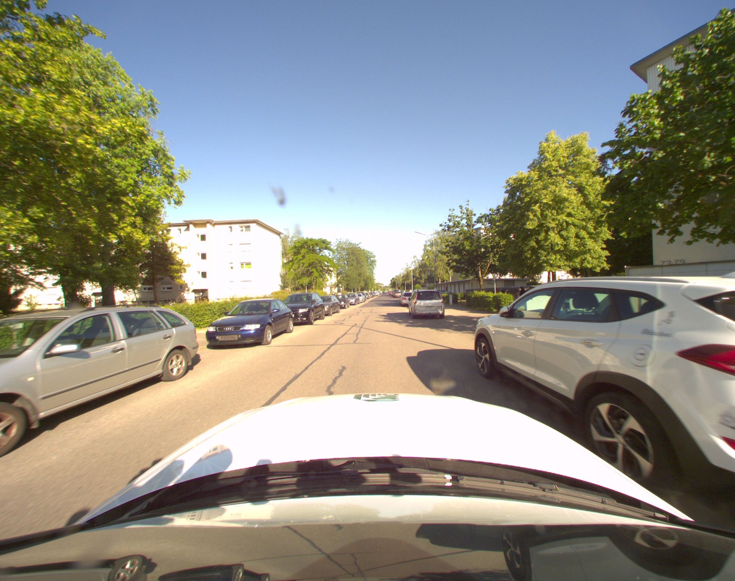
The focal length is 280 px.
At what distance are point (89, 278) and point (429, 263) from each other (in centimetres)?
5940

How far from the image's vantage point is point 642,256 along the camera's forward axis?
35872 mm

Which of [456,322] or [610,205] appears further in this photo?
[456,322]

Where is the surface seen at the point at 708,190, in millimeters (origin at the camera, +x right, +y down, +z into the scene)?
(6897, -1996, 5655)

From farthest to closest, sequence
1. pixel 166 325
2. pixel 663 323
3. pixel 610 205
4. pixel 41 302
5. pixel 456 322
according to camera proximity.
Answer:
pixel 41 302 > pixel 456 322 > pixel 610 205 > pixel 166 325 > pixel 663 323

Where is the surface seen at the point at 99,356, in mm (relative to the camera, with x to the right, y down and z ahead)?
(-3790, 930, 3816)

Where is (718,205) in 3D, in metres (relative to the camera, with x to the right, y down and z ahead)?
(7.23, -1.73, 5.75)

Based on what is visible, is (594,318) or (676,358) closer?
(676,358)

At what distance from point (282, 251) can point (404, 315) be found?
1921 inches

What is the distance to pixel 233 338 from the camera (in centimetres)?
728

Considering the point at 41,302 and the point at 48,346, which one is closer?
the point at 48,346

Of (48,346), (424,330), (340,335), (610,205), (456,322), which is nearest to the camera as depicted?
(48,346)

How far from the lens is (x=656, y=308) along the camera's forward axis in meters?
2.09

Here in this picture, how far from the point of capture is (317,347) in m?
7.62

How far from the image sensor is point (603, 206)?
6724mm

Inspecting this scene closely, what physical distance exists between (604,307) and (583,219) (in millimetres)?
18112

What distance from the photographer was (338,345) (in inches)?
306

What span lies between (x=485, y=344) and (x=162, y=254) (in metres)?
38.9

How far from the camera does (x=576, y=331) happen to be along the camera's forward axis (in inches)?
106

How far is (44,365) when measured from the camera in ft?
10.6

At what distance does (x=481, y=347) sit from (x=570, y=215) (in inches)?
641

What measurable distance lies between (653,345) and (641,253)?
39.5 m

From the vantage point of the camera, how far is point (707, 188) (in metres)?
5.65
